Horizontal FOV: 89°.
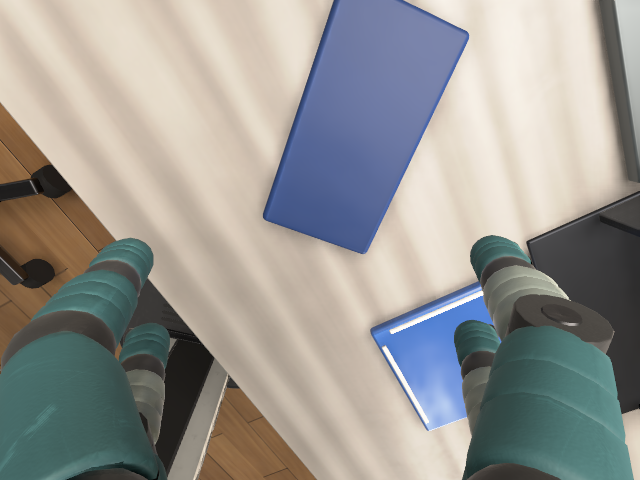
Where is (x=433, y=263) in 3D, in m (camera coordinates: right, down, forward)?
(0.086, 0.018, 0.246)

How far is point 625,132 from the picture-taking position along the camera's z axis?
208 mm

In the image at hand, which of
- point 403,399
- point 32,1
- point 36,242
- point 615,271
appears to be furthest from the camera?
point 36,242

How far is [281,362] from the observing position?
0.280 metres

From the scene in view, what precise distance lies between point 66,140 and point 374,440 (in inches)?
14.07

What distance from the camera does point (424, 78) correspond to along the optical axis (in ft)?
0.627

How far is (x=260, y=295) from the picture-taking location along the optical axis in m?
0.254

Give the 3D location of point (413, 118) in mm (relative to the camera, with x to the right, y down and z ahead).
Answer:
(58, -75, 199)

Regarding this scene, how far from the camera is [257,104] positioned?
202mm

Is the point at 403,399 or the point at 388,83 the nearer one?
the point at 388,83

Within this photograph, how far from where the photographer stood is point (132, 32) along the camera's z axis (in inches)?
7.34

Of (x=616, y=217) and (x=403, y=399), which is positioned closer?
(x=616, y=217)

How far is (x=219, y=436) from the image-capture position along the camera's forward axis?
54.88 inches

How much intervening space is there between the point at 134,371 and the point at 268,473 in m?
1.740

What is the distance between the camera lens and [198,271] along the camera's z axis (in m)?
0.245

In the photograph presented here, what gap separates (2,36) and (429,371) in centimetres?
36.9

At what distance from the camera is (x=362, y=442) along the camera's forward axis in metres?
0.320

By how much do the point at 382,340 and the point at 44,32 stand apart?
0.982 feet

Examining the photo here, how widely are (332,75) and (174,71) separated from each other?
9.5 cm

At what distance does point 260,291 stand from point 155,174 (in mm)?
112

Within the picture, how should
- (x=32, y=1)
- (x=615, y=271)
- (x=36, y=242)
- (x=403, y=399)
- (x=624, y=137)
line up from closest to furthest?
(x=32, y=1) → (x=624, y=137) → (x=615, y=271) → (x=403, y=399) → (x=36, y=242)

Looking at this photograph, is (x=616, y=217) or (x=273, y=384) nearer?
(x=616, y=217)

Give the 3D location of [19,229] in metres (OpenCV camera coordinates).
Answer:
(-0.953, -0.033, 1.026)
